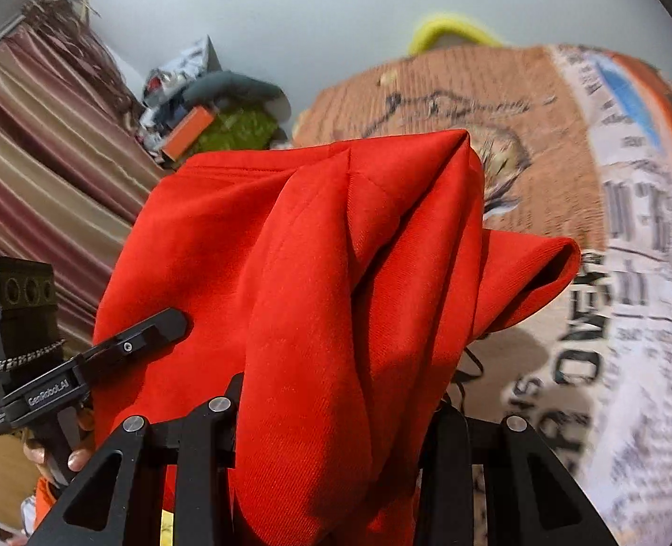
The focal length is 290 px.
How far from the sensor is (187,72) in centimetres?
103.6

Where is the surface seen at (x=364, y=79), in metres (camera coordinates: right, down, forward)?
(0.050, -0.315, 0.397)

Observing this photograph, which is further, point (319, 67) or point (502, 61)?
point (319, 67)

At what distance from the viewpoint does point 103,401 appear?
136 millimetres

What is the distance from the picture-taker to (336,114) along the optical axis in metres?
0.37

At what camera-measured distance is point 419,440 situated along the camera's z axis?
7.2 centimetres

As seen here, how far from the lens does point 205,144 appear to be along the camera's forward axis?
1.13m

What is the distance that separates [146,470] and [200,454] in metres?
0.02

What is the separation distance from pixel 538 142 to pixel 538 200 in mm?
93

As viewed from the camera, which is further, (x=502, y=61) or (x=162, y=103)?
(x=162, y=103)

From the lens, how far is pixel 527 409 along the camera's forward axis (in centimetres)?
14.7

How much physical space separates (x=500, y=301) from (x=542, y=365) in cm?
12.4

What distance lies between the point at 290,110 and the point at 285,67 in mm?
270

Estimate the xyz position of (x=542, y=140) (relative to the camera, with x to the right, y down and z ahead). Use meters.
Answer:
(0.244, -0.155, 0.251)

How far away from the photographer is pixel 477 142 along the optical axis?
297 mm

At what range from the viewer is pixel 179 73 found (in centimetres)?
102.8

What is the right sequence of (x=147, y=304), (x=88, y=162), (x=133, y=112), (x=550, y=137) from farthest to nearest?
(x=133, y=112) > (x=88, y=162) > (x=550, y=137) > (x=147, y=304)

